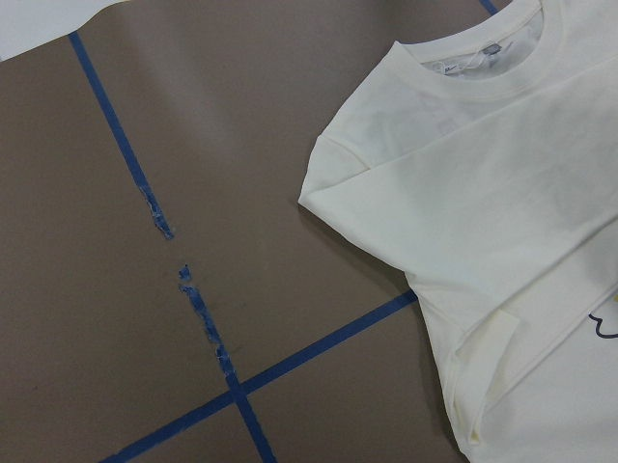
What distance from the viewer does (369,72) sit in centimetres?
44.6

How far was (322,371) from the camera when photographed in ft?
1.18

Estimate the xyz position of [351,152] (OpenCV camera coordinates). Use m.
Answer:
(0.039, -0.075, 0.417)

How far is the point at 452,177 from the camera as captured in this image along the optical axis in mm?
409

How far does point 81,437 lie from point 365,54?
1.396 ft

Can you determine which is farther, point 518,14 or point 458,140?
point 518,14

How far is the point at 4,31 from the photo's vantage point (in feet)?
1.53

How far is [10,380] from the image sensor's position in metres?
0.36

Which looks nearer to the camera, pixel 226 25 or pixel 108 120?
pixel 108 120

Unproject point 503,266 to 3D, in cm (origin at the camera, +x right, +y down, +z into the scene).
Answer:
(16.5, 2.8, 38.1)

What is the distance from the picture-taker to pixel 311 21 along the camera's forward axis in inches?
18.33

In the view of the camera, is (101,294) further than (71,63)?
No

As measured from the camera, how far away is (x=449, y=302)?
371 mm

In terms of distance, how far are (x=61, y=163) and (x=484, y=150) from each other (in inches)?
15.50

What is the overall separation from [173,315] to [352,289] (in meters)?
0.15

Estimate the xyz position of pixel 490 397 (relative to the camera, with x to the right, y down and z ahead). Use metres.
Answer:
(0.142, 0.129, 0.354)

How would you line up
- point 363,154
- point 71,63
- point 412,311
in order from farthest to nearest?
point 71,63
point 363,154
point 412,311

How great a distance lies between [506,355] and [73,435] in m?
0.35

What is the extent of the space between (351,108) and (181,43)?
0.19m

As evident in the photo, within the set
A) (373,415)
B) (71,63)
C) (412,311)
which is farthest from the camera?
(71,63)

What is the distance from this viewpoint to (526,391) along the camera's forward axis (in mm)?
355

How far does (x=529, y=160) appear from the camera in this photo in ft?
1.35

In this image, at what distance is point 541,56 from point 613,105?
0.274ft
